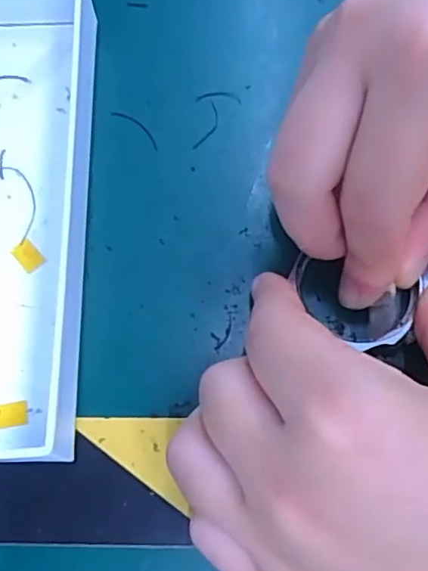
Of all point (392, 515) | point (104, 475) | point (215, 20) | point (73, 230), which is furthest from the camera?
point (215, 20)

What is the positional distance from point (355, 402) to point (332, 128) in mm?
76

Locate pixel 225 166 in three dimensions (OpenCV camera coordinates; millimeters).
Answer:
(4, -44, 221)

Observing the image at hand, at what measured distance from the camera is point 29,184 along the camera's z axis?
21.5 cm

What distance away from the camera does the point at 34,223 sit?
0.209 m

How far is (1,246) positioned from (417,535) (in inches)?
6.32

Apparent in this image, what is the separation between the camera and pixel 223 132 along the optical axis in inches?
8.90

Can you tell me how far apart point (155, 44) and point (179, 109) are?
32 millimetres

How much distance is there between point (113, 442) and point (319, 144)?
11.0 cm

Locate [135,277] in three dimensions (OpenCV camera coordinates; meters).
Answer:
(-0.027, -0.003, 0.205)

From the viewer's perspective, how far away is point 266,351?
5.86 inches

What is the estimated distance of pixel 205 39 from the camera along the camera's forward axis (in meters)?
0.242

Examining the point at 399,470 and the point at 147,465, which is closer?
the point at 399,470

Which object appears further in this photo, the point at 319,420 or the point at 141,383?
the point at 141,383

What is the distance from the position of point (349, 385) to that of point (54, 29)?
0.630 feet

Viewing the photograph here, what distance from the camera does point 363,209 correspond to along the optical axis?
6.34 inches

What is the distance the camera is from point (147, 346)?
0.197 m

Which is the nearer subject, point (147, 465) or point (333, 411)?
point (333, 411)

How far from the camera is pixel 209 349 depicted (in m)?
0.197

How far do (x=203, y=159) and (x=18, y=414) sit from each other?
4.41 inches

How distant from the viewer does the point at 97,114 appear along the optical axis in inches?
8.91

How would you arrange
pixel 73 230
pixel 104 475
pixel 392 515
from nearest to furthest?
1. pixel 392 515
2. pixel 104 475
3. pixel 73 230

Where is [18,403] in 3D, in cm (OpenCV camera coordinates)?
(-6.3, 3.8, 18.6)
